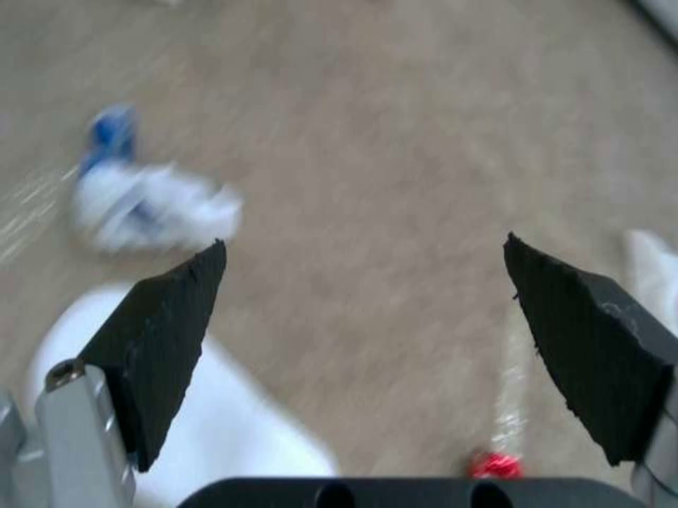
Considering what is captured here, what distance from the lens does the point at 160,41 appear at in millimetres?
437

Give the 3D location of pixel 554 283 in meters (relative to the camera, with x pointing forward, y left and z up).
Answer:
(0.096, -0.060, -0.006)

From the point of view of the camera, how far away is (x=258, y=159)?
436 mm

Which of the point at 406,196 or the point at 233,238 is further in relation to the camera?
the point at 406,196

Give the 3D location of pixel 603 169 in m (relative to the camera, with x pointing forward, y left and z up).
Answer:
(0.801, -0.621, 0.148)

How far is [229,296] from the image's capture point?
1.184 ft

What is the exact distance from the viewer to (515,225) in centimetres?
59.3

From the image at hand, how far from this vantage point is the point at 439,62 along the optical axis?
0.686m

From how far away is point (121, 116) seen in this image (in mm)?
366

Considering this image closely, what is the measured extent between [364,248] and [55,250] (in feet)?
1.062

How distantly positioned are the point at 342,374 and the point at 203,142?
263mm

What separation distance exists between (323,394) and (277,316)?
0.260 feet

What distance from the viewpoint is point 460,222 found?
53.9 cm

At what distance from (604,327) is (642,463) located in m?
0.022

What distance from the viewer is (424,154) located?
0.565m

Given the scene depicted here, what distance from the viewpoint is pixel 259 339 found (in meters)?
0.356

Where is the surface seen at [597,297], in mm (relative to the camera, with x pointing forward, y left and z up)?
(84, -63, -8)

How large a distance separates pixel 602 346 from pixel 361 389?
12.34 inches

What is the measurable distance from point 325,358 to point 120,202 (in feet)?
0.756

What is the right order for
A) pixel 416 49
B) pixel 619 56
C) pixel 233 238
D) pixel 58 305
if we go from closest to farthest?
pixel 58 305, pixel 233 238, pixel 416 49, pixel 619 56

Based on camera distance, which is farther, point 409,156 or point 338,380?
point 409,156

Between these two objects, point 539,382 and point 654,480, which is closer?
point 654,480

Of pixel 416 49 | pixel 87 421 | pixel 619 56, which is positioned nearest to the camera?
pixel 87 421
